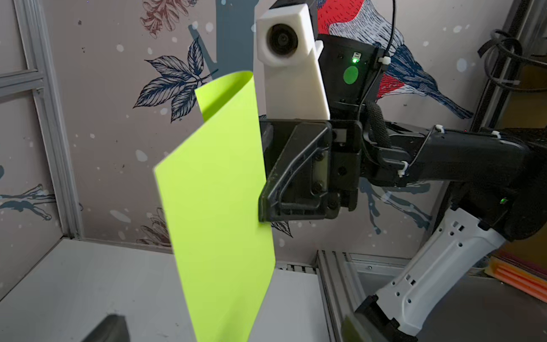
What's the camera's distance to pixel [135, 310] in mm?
586
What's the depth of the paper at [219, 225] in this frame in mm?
116
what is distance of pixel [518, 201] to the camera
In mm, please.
418
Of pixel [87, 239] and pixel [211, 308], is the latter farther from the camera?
no
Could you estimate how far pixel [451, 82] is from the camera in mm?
674
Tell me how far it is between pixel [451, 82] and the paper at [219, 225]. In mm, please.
718
